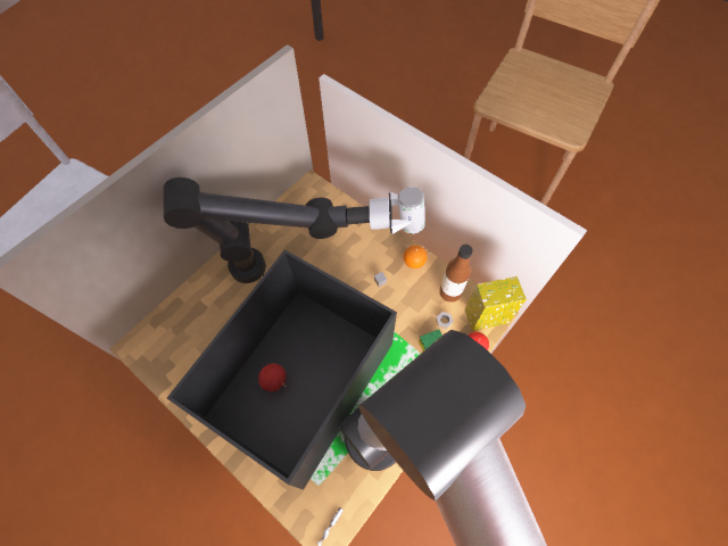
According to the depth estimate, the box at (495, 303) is 42.7 inches from the camera.
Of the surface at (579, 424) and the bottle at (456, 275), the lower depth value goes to the bottle at (456, 275).
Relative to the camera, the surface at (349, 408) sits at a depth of 42.6 inches.
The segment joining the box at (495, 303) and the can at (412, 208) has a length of 11.9 inches.
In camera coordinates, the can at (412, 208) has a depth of 45.4 inches.
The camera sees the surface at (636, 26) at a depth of 64.3 inches.
